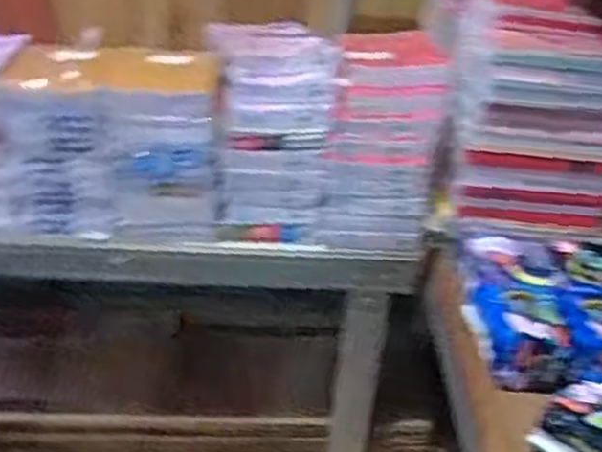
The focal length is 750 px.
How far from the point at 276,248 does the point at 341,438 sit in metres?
0.418

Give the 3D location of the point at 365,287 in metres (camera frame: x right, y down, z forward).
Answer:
(0.114, 0.114, 1.353)

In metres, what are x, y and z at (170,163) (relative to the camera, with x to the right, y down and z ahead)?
(-0.211, -0.097, 1.222)

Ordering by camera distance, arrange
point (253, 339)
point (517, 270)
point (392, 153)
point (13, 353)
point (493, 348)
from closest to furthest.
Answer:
1. point (493, 348)
2. point (517, 270)
3. point (392, 153)
4. point (13, 353)
5. point (253, 339)

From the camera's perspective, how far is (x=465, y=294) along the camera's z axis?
3.603 ft

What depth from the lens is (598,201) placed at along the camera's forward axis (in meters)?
1.254

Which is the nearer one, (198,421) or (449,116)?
(449,116)

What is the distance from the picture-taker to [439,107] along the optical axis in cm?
118.9

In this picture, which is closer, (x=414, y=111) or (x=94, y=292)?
(x=414, y=111)

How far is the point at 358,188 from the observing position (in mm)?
1230

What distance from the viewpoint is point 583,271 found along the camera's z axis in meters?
1.164

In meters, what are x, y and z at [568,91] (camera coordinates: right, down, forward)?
(0.425, -0.208, 1.252)

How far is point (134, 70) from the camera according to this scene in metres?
1.304

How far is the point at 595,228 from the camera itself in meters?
1.250

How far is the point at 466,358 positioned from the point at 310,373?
781 mm

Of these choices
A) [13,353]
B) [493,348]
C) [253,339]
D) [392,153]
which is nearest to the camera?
[493,348]

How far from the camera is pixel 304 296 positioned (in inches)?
70.22

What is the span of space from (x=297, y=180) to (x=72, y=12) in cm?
81.1

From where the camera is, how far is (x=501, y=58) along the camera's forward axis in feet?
4.144

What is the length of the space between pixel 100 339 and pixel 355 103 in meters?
0.877

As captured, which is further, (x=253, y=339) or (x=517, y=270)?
(x=253, y=339)

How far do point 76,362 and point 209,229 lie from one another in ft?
2.149

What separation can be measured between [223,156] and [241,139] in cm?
4.0
